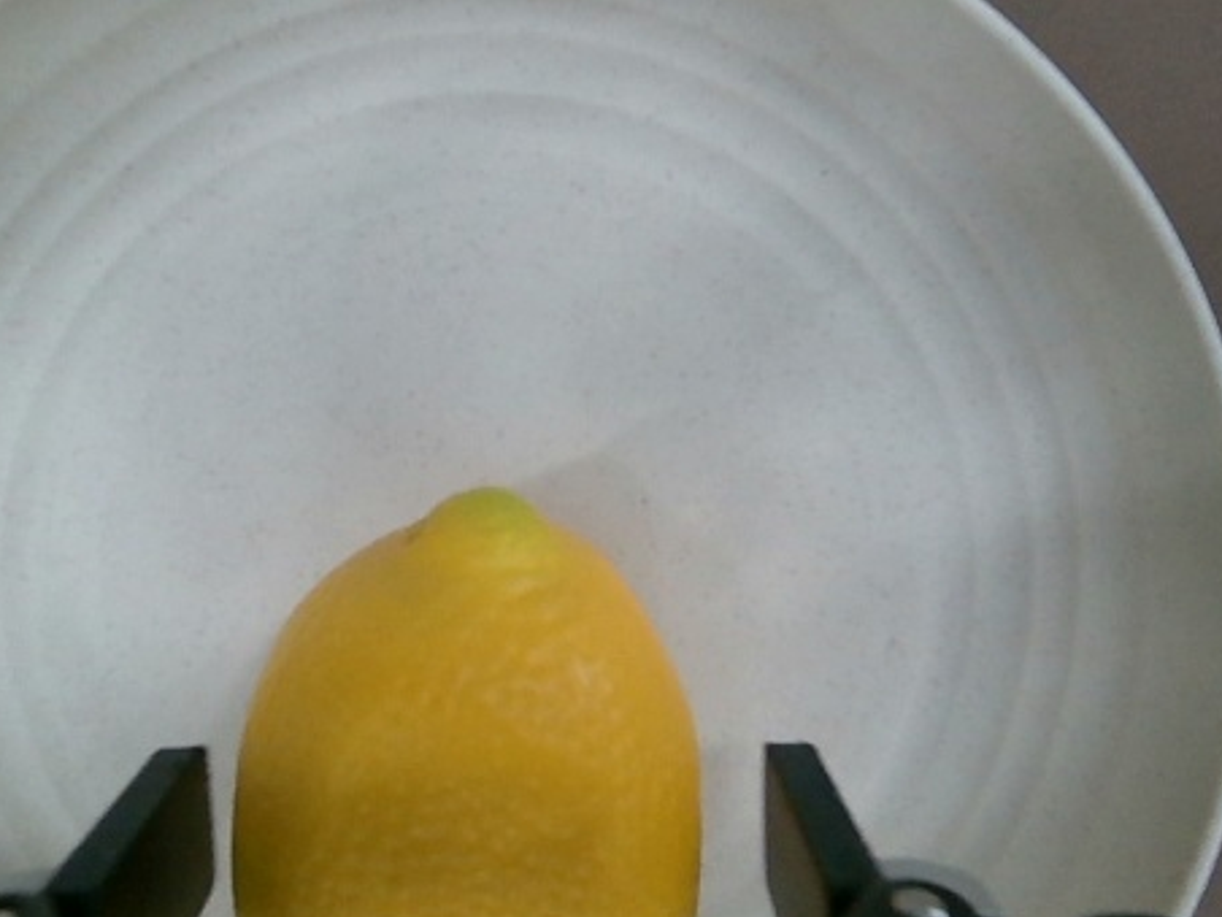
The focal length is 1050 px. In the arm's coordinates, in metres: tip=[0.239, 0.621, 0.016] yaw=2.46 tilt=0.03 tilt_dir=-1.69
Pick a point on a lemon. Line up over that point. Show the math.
Lemon: at (471, 777)
Where the gripper would land: (486, 772)
Gap right in the picture ≈ 0.001 m
Gap up in the picture ≈ 0.016 m
Picture right, in the arm's axes = (cos(yaw), sin(yaw)) = (cos(2.46), sin(2.46)) = (-0.777, 0.630)
Picture up, in the arm's axes = (-sin(yaw), cos(yaw)) = (-0.630, -0.777)
Move = gap right * picture right + gap up * picture up = 0.001 * (-0.777, 0.630) + 0.016 * (-0.630, -0.777) = (-0.011, -0.012) m
New position = tip + move = (0.239, 0.621) + (-0.011, -0.012) = (0.228, 0.609) m
Distance to move = sqrt((-0.011)^2 + (-0.012)^2) = 0.016 m
Lined up before moving (within 0.02 m)? 0.016 < 0.02, so yes
